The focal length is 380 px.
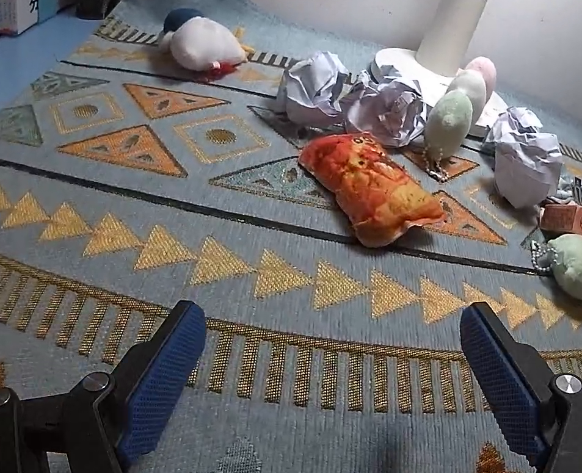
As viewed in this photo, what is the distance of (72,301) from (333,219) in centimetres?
13.1

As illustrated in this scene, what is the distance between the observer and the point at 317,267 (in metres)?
0.17

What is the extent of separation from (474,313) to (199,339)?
8.5 cm

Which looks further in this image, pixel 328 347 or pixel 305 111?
pixel 305 111

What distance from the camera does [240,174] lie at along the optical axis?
0.660 ft

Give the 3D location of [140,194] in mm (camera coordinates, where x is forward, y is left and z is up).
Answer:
(177, 76, 20)

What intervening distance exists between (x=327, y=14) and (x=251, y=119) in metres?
0.23

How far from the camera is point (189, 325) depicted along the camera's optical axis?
0.11m

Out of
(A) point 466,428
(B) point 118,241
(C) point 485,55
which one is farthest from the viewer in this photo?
(C) point 485,55

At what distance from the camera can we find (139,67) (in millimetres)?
260

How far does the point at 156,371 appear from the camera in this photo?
8.4 cm

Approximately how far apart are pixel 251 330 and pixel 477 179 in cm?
19.9

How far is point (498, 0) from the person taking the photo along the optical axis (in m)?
0.32

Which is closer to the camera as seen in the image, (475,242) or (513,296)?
(513,296)

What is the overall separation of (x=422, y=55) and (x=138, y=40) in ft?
0.93

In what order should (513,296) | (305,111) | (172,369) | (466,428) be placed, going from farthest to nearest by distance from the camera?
1. (305,111)
2. (513,296)
3. (466,428)
4. (172,369)

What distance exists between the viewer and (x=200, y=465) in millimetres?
105

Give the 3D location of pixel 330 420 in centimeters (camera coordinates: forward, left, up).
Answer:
(12.4, -1.3, -6.7)

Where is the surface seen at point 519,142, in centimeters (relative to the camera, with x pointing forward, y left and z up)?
(21.3, -15.3, 6.1)

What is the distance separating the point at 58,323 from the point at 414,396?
5.61 inches

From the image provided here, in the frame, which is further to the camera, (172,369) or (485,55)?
(485,55)

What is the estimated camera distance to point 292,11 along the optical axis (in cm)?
36.7

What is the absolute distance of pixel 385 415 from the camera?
0.13 m
